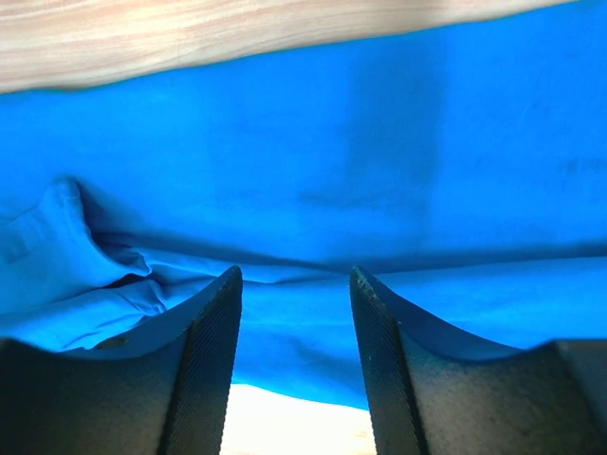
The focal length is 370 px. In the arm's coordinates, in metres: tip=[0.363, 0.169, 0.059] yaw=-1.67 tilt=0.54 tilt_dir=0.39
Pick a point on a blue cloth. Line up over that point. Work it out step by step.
Blue cloth: at (432, 158)
Spot straight below the gripper: (317, 240)
Offset right in the image ≈ 0.048 m
Offset up in the image ≈ 0.043 m
Image right, in the arm's axes = (cos(yaw), sin(yaw)) = (cos(-1.67), sin(-1.67)) = (-0.099, -0.995)
Image up, in the arm's axes = (-sin(yaw), cos(yaw)) = (0.995, -0.099)
Move = offset right * image right + offset up * image up = 0.048 * (-0.099, -0.995) + 0.043 * (0.995, -0.099) = (0.038, -0.052) m
New position = tip + move = (0.363, 0.169) + (0.038, -0.052) = (0.401, 0.117) m
Distance to move = sqrt(0.038^2 + (-0.052)^2) = 0.064 m
Already lined up (within 0.02 m)? 0.064 >= 0.02, so no
